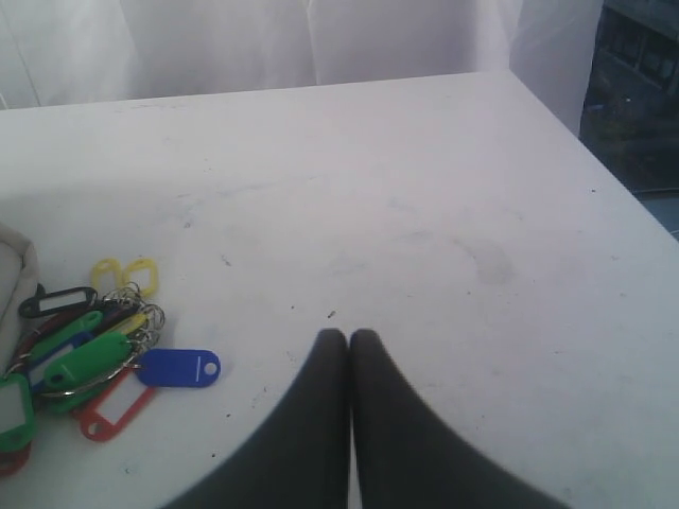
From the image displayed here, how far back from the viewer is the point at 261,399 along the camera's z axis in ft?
1.022

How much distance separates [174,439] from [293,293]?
128mm

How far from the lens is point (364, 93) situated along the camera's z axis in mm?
684

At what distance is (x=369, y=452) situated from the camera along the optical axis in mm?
73

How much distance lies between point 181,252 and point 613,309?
1.058ft

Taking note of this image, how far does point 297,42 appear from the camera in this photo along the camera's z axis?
745 millimetres

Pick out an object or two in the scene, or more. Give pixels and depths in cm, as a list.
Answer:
- key tags [94,349]: 31.3 cm

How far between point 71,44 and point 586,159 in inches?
26.81

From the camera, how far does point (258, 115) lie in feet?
2.131

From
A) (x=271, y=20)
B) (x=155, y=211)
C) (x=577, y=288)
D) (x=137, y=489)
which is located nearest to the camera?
(x=137, y=489)

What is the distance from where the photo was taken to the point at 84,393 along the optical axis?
0.310 metres

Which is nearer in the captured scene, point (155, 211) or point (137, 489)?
point (137, 489)

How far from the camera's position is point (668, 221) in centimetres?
153.2

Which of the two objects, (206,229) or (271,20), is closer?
(206,229)

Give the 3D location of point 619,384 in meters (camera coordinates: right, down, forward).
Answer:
(0.161, 0.087, 0.302)

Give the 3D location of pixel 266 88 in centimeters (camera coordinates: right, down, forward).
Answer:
(-10.6, -21.7, 78.4)

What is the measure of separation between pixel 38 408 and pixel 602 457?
315 mm

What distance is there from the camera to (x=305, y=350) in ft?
1.112
